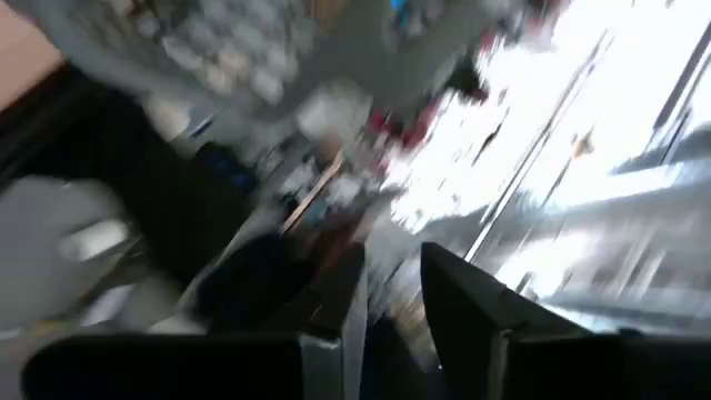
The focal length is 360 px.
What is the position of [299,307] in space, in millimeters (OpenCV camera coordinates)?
(-10, 20, 66)

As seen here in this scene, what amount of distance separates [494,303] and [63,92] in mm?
289

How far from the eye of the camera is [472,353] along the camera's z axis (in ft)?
0.23

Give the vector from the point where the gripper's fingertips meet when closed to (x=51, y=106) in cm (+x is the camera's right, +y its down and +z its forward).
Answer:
(-20.7, -7.9, 12.4)

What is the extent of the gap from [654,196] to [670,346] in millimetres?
3417

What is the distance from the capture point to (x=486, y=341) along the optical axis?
0.208ft

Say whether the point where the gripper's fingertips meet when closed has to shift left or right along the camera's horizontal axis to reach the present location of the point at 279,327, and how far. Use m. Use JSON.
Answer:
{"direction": "left", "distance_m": 0.023}

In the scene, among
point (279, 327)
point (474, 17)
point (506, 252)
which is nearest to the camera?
point (279, 327)

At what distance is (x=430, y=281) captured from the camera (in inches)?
3.62

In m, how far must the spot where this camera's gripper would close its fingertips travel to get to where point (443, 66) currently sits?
0.08

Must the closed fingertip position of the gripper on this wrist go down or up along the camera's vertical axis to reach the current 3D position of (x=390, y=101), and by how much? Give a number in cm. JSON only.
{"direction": "up", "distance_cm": 5.8}

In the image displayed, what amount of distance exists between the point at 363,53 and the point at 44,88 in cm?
21.5

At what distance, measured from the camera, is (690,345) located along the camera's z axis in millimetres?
34

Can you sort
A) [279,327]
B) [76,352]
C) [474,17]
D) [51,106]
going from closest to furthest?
[76,352] < [279,327] < [474,17] < [51,106]

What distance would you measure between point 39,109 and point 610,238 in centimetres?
347.7

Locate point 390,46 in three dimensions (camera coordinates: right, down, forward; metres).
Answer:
(0.015, -0.061, 0.143)

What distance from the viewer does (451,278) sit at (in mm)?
79

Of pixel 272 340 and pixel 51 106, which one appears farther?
pixel 51 106

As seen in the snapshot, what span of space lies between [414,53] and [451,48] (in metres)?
0.01

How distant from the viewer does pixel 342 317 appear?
0.06m

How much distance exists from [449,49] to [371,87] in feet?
0.11

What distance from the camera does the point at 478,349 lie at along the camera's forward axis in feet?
0.22

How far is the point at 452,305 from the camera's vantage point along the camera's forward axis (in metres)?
0.08

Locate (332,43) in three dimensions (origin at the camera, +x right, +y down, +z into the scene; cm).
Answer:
(-0.8, -6.2, 14.3)

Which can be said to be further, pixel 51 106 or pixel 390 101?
pixel 51 106

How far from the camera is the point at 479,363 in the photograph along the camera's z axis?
2.62 inches

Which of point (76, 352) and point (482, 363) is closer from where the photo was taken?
point (76, 352)
